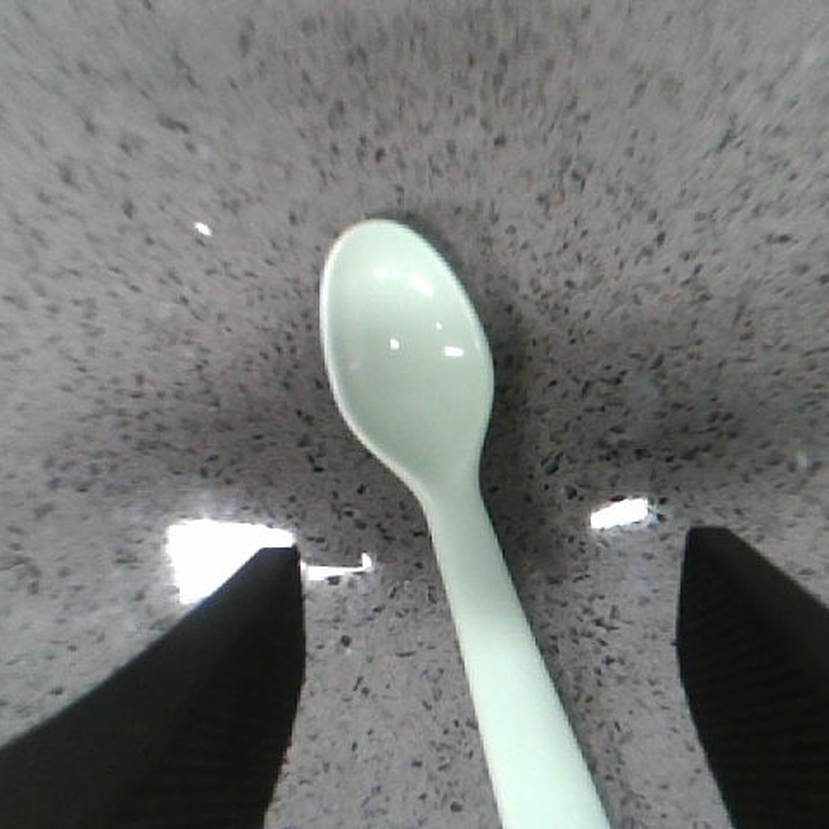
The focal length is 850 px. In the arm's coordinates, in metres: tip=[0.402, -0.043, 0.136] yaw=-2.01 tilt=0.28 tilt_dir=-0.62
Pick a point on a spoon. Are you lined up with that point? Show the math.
Spoon: at (413, 370)
Where the gripper would land: (468, 494)
Gap right in the image ≈ -0.011 m
Gap up in the image ≈ 0.026 m
Image right, in the arm's axes = (cos(yaw), sin(yaw)) = (cos(-2.01), sin(-2.01)) = (-0.425, -0.905)
Image up, in the arm's axes = (-sin(yaw), cos(yaw)) = (0.905, -0.425)
Move = gap right × image right + gap up × image up = -0.011 × (-0.425, -0.905) + 0.026 × (0.905, -0.425) = (0.028, -0.001) m
Target = tip + move = (0.402, -0.043) + (0.028, -0.001) = (0.430, -0.044) m
Distance to move = √(0.028² + (-0.001)²) = 0.028 m
Lined up (within 0.02 m)? 0.028 ≥ 0.02, so no
